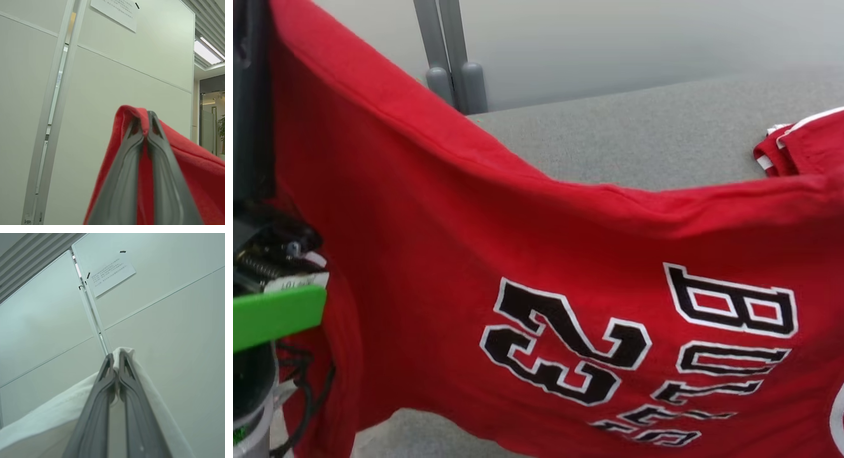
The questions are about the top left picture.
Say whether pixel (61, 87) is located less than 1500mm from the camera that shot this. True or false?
True.
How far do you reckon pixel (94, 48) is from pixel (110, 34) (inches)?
Around 5.5in.
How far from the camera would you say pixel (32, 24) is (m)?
Around 0.673m.
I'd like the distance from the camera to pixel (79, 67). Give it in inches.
Around 29.6in.
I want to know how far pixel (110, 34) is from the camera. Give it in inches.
Around 32.9in.
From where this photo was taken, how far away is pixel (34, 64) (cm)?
Around 67.1cm.
